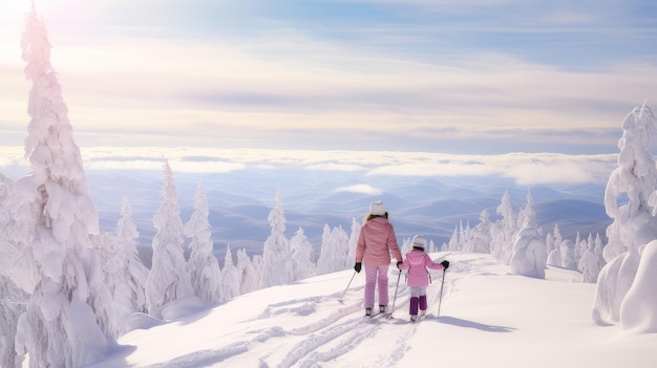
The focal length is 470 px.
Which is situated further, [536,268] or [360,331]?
[536,268]

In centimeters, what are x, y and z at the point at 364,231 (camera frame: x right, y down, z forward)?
(89, 117, 1173)

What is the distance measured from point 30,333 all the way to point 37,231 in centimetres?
348

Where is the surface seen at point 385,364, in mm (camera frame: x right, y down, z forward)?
(931, 2937, 7723)

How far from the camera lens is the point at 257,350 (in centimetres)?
856

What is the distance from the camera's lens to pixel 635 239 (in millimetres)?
12711

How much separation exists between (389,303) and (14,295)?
17.9 meters

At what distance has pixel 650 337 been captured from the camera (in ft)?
22.3

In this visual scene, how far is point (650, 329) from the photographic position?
23.3 ft

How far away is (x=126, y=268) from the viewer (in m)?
40.4

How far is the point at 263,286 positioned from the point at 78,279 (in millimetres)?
39404

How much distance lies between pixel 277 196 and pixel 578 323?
4435cm

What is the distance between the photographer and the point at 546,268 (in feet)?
123

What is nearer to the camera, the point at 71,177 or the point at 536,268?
the point at 71,177

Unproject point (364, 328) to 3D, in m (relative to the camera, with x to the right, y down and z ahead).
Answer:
(0.77, 3.10, 10.16)

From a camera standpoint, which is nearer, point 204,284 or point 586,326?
point 586,326

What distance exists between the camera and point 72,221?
15320 mm

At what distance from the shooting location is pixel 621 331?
7762mm

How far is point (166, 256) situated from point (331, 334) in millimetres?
26662

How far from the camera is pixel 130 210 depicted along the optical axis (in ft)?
134

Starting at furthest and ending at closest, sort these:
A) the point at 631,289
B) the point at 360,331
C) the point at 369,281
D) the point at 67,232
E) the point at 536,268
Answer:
1. the point at 536,268
2. the point at 67,232
3. the point at 369,281
4. the point at 360,331
5. the point at 631,289

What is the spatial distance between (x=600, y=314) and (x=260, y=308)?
330 inches

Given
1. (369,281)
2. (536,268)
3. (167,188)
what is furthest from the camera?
(167,188)
